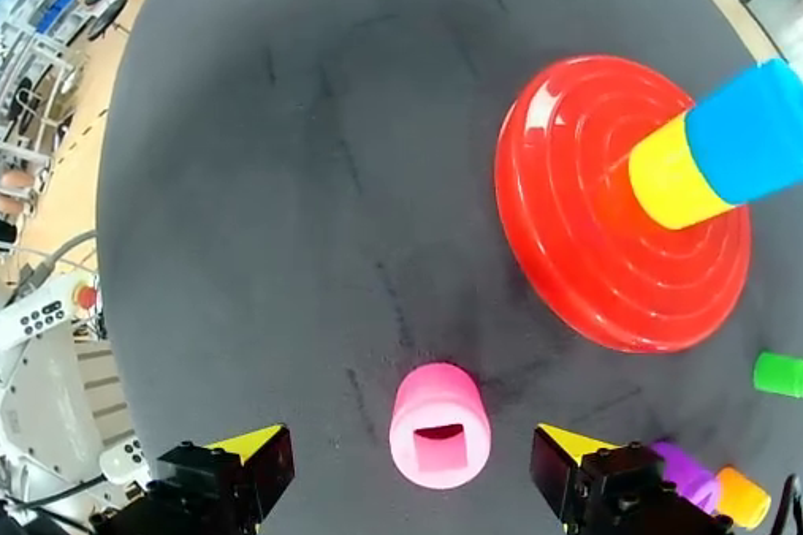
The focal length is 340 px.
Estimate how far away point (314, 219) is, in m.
0.16
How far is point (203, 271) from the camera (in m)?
0.16
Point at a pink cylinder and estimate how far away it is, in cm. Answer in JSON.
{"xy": [439, 431], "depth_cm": 11.1}
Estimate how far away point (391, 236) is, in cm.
15.5
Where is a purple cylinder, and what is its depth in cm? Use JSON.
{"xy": [683, 466], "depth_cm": 12.8}
